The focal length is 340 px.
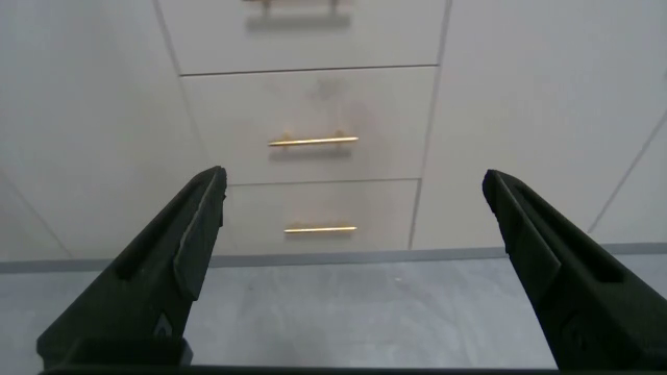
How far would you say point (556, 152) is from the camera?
27.18 inches

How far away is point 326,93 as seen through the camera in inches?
22.71

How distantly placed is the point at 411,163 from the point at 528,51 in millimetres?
271

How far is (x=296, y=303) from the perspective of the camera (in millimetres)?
787

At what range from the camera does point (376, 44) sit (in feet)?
1.727

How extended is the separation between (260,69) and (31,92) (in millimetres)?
383

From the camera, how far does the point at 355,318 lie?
754 millimetres

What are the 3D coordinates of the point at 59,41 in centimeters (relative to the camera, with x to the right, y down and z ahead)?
(-40.6, -21.8, 50.8)

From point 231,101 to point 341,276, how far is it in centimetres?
48.5

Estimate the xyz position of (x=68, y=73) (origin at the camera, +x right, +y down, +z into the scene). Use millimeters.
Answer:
(-419, -181, 542)

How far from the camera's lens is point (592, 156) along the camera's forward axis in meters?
0.700

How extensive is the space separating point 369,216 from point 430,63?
36.6 centimetres

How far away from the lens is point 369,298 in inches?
31.10

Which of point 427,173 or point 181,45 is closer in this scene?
point 181,45

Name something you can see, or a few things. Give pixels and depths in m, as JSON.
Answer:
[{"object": "drawers", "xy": [313, 115], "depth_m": 0.603}]

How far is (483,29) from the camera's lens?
52.3 cm

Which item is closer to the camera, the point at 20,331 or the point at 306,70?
the point at 306,70
